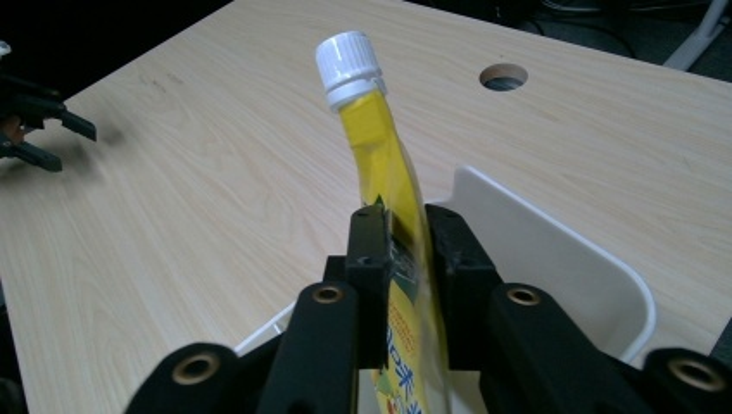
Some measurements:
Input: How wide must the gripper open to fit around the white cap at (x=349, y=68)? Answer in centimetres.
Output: 1.6
